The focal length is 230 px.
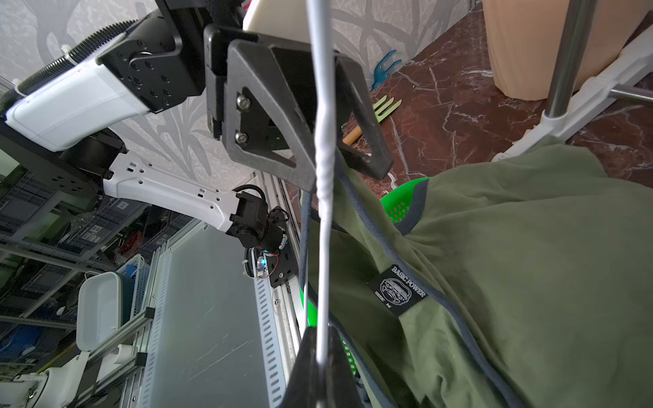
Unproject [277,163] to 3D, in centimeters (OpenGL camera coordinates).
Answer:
(-2.3, 2.2, -12.7)

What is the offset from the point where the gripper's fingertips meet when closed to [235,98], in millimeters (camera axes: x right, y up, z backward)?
(-47, 107, -32)

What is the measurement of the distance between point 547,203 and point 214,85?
1.054ft

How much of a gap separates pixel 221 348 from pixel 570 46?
701 millimetres

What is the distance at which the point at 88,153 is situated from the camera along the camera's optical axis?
0.326 m

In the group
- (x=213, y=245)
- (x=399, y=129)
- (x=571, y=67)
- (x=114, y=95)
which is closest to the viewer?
(x=114, y=95)

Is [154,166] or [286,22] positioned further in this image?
[154,166]

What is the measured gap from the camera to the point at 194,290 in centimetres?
64.1

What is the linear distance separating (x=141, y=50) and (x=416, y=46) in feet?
2.407

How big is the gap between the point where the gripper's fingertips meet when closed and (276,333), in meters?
0.399

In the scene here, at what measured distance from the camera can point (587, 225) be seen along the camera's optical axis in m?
0.215

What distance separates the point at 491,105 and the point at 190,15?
1.652 ft

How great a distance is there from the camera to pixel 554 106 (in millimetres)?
305

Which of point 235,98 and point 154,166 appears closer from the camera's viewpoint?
point 235,98

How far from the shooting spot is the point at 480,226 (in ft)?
0.786

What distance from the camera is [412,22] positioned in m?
0.639

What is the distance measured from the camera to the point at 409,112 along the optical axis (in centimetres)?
54.0

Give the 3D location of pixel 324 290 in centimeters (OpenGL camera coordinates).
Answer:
(0.2, -3.0, -8.7)

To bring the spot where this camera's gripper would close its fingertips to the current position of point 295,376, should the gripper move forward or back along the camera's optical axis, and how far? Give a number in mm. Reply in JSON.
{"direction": "back", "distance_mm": 28}

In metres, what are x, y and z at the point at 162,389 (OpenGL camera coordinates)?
(-0.359, -0.392, -0.524)

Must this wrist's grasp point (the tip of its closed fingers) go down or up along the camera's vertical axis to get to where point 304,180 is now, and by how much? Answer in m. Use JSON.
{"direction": "up", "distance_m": 0.062}

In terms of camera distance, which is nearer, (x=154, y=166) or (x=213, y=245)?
(x=154, y=166)

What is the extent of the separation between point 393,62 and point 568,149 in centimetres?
54.3

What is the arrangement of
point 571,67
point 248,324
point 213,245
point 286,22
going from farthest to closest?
point 213,245 → point 248,324 → point 571,67 → point 286,22

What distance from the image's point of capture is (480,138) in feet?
1.371

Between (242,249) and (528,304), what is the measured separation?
0.573 metres

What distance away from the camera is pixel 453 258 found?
0.787ft
